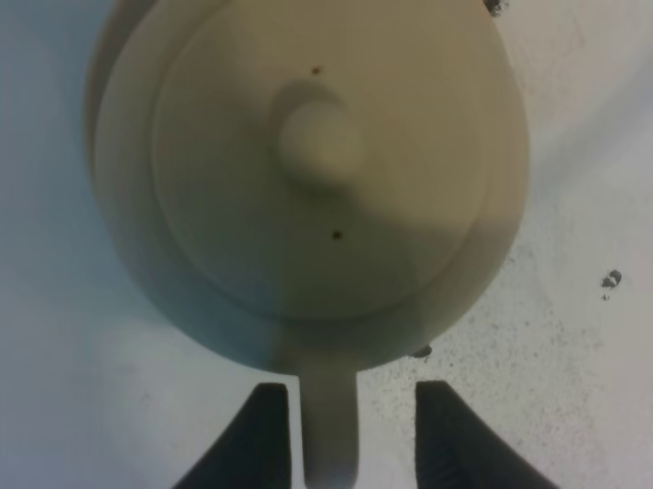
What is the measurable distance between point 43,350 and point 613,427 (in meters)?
0.174

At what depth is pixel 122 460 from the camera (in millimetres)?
184

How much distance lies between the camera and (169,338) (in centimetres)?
17.8

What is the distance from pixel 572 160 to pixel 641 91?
0.090ft

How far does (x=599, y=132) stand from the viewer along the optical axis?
180mm

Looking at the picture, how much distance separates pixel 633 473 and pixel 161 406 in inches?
5.91

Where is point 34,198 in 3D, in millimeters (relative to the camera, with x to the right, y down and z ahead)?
(-78, -12, 168)

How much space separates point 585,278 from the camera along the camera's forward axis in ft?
0.616

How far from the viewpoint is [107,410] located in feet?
0.592

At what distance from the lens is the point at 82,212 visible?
6.68 inches

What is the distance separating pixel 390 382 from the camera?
18.7cm

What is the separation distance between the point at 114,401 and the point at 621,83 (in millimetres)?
171

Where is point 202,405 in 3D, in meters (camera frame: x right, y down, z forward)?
(-0.036, 0.048, 0.183)

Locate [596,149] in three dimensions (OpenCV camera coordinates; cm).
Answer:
(7.8, -2.7, 18.1)

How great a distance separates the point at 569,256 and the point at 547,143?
3.5 centimetres

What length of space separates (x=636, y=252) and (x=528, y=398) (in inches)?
2.17

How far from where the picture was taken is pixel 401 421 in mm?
190

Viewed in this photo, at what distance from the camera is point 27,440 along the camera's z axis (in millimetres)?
180
